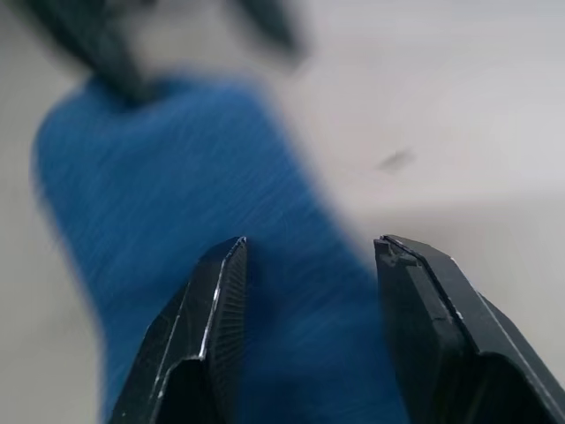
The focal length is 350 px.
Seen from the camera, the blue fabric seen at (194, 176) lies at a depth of 10.0 cm.
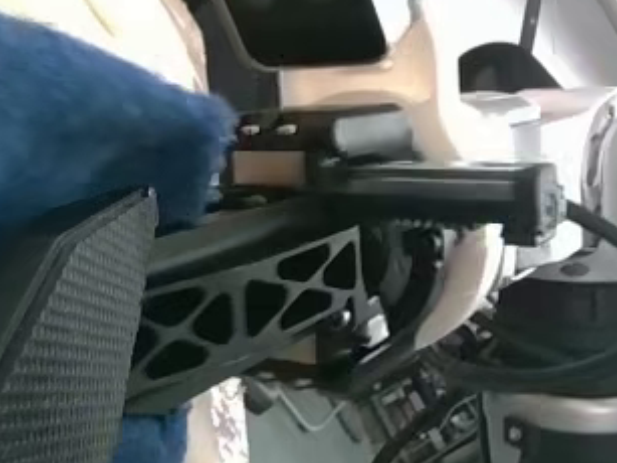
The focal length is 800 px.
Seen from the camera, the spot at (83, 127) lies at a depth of 9.3 cm.
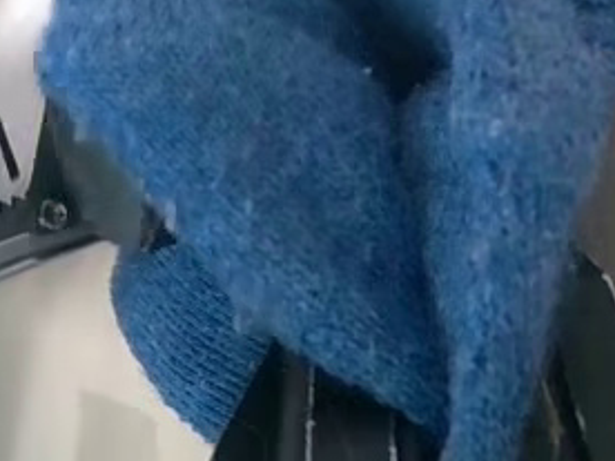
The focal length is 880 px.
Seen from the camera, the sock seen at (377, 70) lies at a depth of 7.8 cm.
